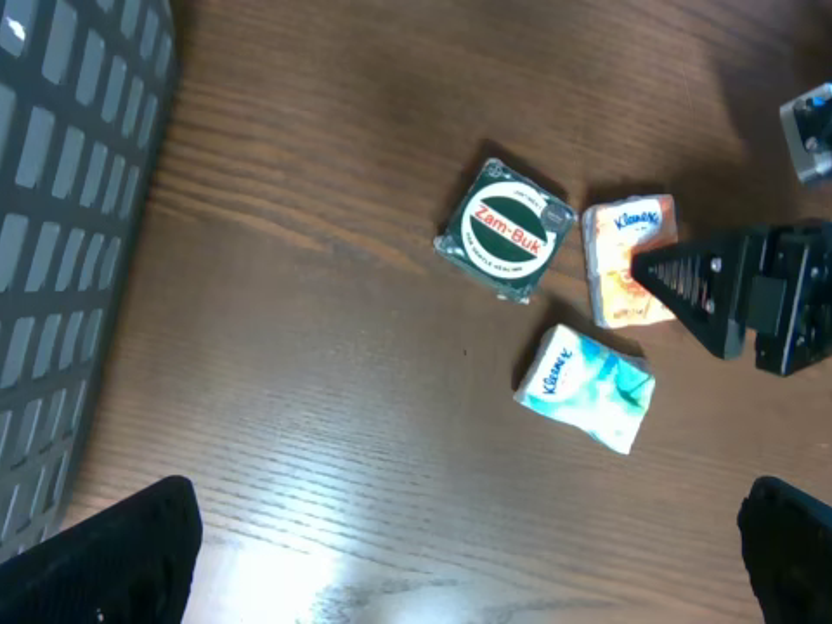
Q: What forward advance puts the fingertips level with the grey lattice basket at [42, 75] (cm)? Format: JSON
A: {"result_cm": 12.2}
Q: What forward advance puts the fingertips level with the small teal Kleenex pack (cm)? Format: JSON
A: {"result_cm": 20.0}
Q: In the image, to point at the grey lattice basket, up or down for the end effector? Format: JSON
A: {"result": "up"}
Q: Sideways, where's the small teal Kleenex pack compared to the fingertips (cm)? Format: JSON Count right as positive.
A: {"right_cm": 7.0}
